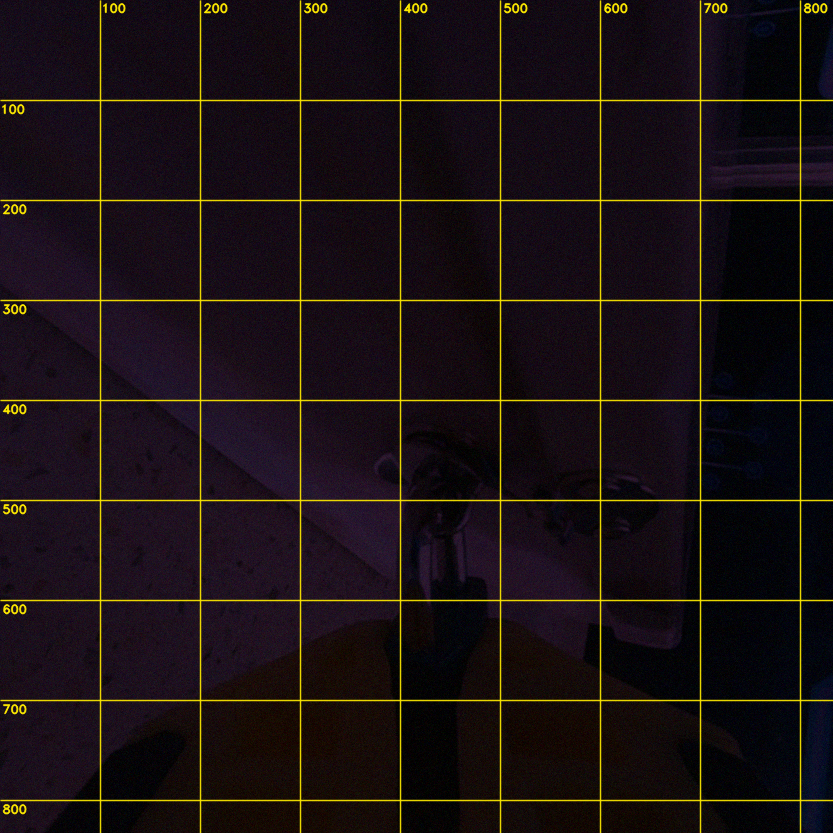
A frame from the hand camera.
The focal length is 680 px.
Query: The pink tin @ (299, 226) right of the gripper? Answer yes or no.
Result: no
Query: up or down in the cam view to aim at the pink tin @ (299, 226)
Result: up
